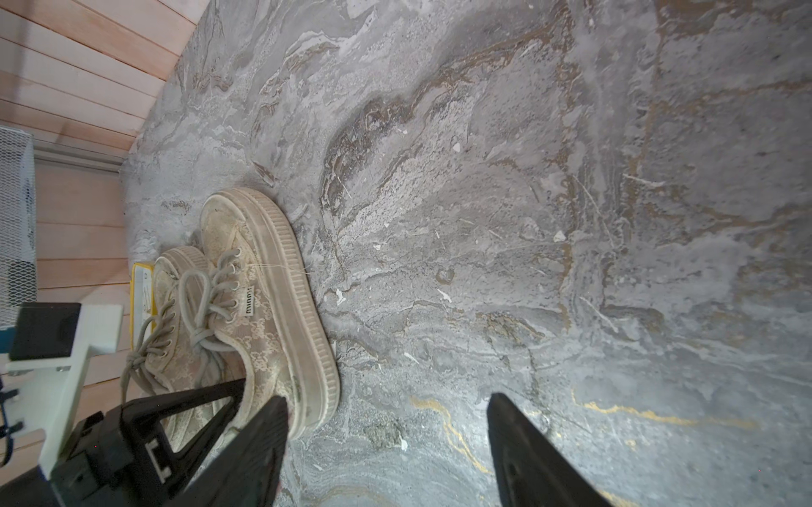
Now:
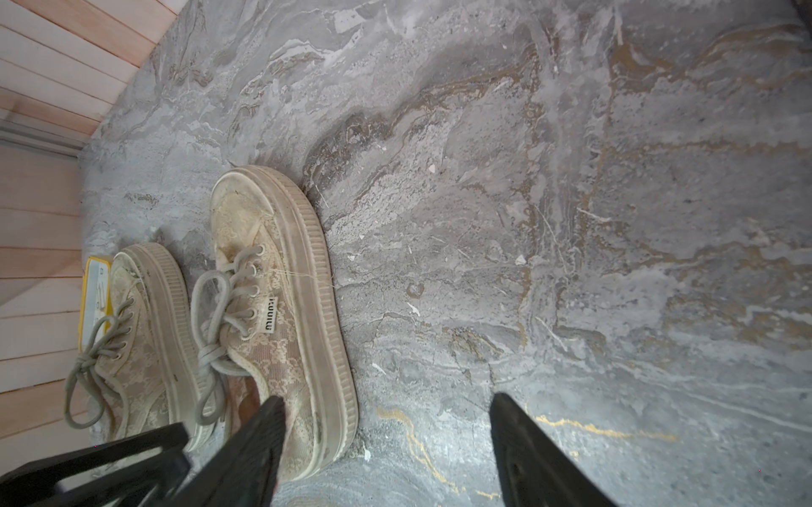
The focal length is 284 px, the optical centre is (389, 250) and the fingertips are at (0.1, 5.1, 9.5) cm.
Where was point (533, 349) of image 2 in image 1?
[578, 331]
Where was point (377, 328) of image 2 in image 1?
[407, 317]
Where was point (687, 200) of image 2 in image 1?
[760, 153]
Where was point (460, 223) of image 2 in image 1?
[490, 202]
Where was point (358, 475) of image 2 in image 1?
[396, 464]
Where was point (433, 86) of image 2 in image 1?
[454, 60]
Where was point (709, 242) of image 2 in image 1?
[791, 199]
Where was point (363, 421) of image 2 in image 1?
[398, 411]
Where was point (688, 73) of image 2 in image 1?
[757, 4]
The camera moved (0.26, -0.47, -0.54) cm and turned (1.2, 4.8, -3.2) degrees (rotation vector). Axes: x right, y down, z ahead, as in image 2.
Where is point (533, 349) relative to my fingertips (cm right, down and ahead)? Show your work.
Same point in image 1: (578, 331)
Lens distortion: small
With the camera's turn undone = (578, 331) rotated by (-1.2, -4.8, 3.2) degrees = (542, 343)
Shift in x = 542 - 533 = 9 px, too small to triangulate
Depth by eye ≈ 17.6 cm
Right of the camera ≈ 9.0 cm
Down from the camera ≈ 5.8 cm
Offset = (right, down, depth) - fingertips = (9.0, 5.8, 17.6) - (0.1, 5.1, 9.5) = (8.9, 0.7, 8.1) cm
Between the fingers? no
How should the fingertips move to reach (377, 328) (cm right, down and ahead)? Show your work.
Same point in image 1: (407, 317)
Lens distortion: small
With the camera's turn undone = (407, 317) rotated by (-1.2, -4.8, 3.2) degrees = (379, 323)
Shift in y = 323 - 328 = -5 px, too small to triangulate
Depth by eye ≈ 23.1 cm
Right of the camera ≈ -1.0 cm
Down from the camera ≈ 6.0 cm
Offset = (right, down, depth) - fingertips = (-1.0, 6.0, 23.1) - (0.1, 5.1, 9.5) = (-1.1, 0.9, 13.6) cm
Between the fingers? no
